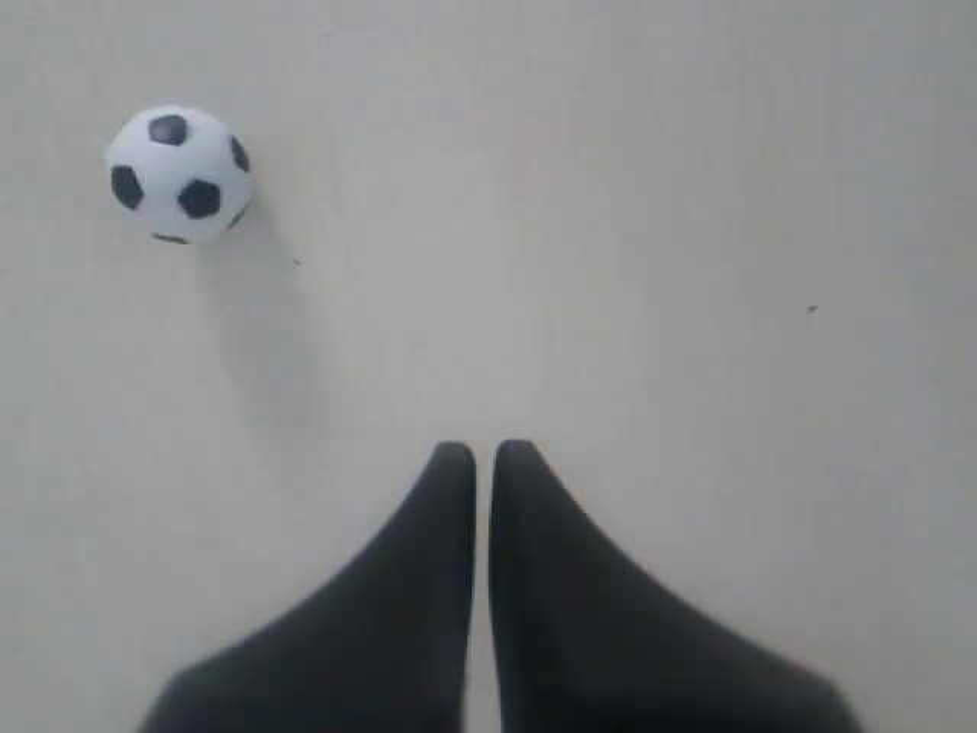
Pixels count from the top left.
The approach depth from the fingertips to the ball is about 8.2 centimeters.
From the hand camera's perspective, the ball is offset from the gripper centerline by 4.4 centimeters up.
